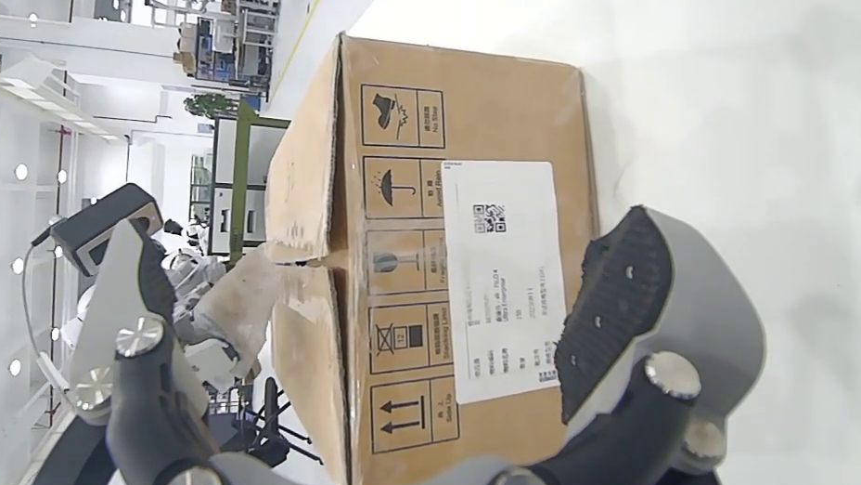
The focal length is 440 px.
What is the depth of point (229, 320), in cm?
32.0
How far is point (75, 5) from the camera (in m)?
5.880
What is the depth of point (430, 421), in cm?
22.9
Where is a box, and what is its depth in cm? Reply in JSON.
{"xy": [433, 214], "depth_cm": 23.4}
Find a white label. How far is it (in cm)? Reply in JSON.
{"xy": [507, 308], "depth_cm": 24.6}
